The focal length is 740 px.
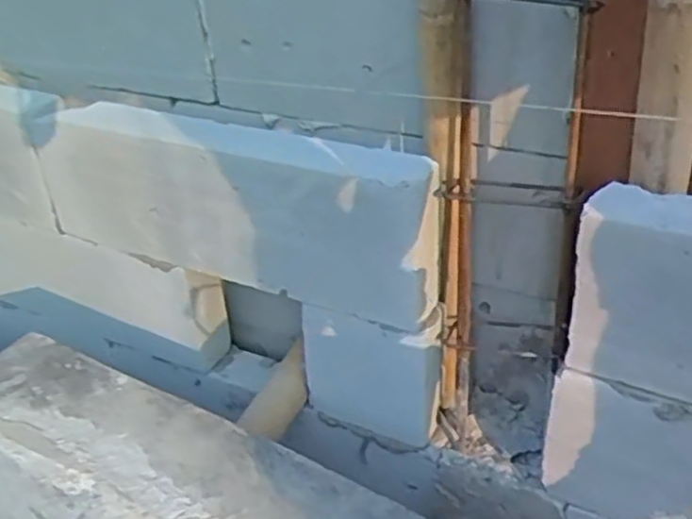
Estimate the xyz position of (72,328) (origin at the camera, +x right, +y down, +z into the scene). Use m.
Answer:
(-0.489, 0.124, 1.315)

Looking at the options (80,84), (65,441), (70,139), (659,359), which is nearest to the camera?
(659,359)

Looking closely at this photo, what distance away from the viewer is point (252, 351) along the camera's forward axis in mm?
1220

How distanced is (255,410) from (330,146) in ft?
1.27

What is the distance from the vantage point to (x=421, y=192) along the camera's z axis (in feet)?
2.64

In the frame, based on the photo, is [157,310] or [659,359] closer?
[659,359]

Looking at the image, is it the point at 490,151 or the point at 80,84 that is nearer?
the point at 490,151

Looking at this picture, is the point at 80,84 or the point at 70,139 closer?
the point at 70,139

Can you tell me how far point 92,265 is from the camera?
3.851ft

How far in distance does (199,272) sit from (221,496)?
1.295 ft

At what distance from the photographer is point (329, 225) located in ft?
2.81

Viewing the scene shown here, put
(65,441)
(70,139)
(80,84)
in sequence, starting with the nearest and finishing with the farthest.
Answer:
(65,441) → (70,139) → (80,84)

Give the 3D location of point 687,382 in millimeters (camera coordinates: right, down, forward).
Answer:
(344, 124, 740)

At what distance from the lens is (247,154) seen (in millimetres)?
907

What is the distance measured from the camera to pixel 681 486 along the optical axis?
0.80 m

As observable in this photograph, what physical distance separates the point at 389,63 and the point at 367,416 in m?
0.48

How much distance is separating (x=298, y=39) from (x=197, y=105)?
0.23 meters

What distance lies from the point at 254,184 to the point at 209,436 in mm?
303

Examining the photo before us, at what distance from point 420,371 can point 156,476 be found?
1.212 feet

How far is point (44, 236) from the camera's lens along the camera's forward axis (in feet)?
3.99

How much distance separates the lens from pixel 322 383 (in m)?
1.04

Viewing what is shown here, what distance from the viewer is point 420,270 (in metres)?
0.86

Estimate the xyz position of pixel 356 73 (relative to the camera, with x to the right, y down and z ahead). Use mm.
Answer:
(13, -223, 881)
